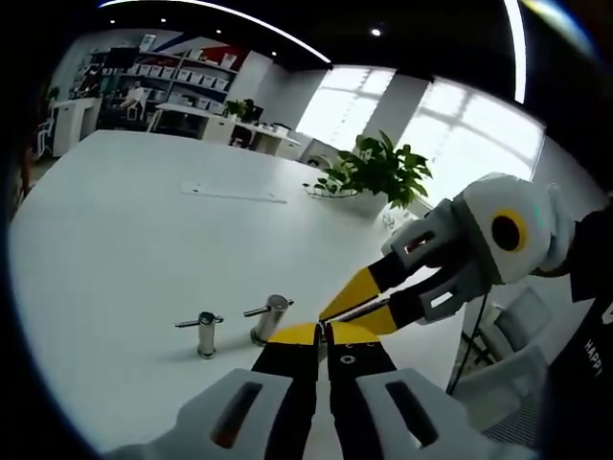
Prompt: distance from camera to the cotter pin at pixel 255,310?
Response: approximately 157 mm

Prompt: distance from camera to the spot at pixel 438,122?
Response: approximately 2107 mm

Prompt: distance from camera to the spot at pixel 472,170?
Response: approximately 1858 mm

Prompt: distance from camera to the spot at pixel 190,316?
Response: approximately 172 mm

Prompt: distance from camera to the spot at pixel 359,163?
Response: approximately 762 mm

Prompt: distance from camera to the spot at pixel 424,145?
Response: approximately 2272 mm

